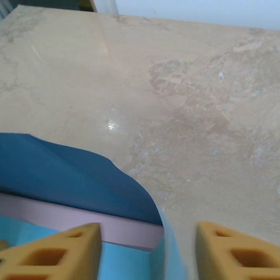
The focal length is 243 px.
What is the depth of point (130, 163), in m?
0.330
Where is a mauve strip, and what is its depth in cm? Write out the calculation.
Position in the image: (63, 215)
Edges: (60, 230), (65, 206)
Apparent span = √((65 − 60)² + (230 − 206)²) = 25 px
Actual span ≈ 1.5 cm
Depth = focal length × actual span / apparent span = 243 × 1.5 / 25 = 14.6 cm
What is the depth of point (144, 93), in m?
0.395
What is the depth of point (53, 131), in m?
0.383
